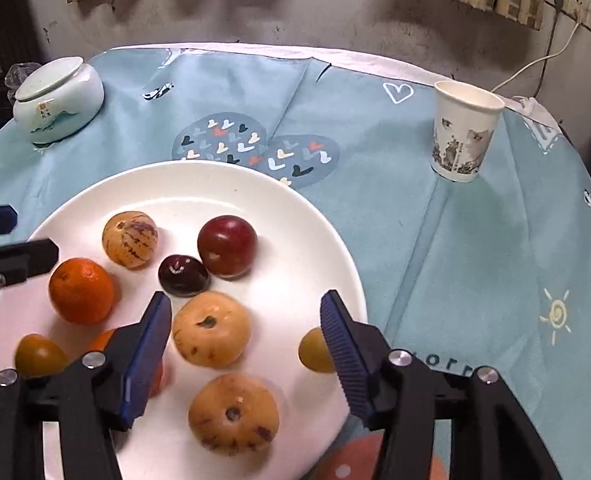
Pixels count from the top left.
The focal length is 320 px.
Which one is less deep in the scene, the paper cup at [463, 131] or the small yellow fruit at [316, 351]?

small yellow fruit

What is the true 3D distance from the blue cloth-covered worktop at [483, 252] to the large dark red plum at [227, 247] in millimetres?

204

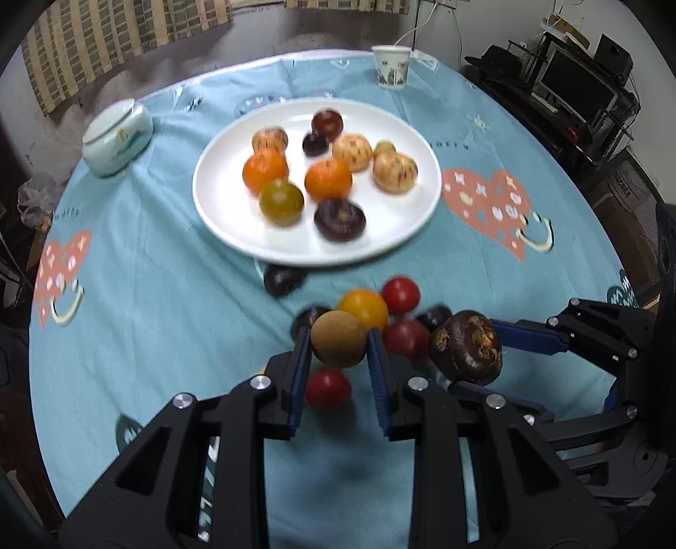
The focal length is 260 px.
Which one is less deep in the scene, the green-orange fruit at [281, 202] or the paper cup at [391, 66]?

green-orange fruit

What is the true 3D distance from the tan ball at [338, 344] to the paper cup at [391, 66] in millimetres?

462

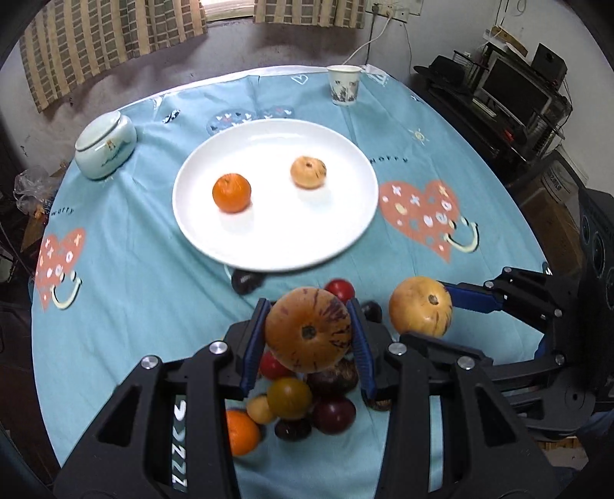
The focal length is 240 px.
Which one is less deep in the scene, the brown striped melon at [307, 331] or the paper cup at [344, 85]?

brown striped melon

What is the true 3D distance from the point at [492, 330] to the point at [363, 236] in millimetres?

226

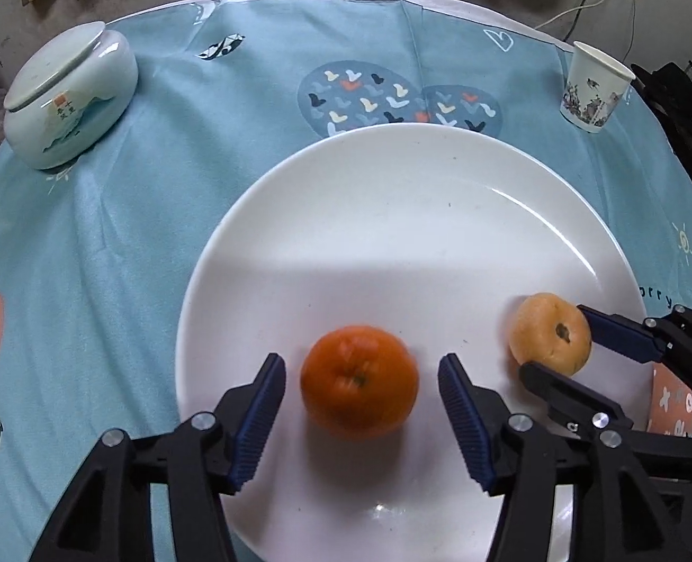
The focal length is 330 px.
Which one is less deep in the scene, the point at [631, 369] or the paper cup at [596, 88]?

point at [631, 369]

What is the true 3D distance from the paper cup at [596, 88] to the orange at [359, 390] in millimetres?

329

